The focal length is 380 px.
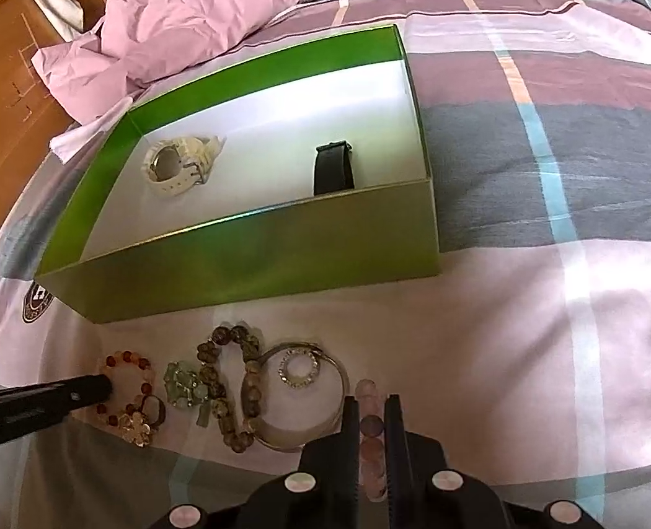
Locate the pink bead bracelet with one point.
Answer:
[369,433]

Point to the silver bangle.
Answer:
(312,397)

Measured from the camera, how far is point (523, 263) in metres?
0.193

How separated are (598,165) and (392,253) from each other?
0.174 metres

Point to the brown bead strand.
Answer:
(229, 380)

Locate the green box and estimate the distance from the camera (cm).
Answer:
(268, 273), 21.1 cm

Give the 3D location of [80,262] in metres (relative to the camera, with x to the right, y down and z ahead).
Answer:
(-0.152, -0.006, 0.202)

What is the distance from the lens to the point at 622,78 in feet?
0.881

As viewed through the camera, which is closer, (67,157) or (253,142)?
(253,142)

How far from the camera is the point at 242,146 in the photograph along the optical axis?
1.126 feet

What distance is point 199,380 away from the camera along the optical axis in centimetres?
20.9

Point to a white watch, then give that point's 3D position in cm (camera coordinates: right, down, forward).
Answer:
(176, 163), at (-14.6, -10.0, 34.4)

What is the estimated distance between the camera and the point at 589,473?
122 mm

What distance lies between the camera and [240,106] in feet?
1.097

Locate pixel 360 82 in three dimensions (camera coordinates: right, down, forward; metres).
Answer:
(0.026, -0.163, 0.312)

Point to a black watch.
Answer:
(333, 169)

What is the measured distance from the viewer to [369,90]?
316 mm

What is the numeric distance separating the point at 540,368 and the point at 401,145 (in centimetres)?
19.0

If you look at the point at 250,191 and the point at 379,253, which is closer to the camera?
the point at 379,253

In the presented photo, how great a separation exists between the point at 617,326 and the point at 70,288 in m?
0.342

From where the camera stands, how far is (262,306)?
0.231 metres

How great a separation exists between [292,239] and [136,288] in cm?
11.8

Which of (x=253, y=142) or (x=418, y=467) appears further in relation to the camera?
(x=253, y=142)
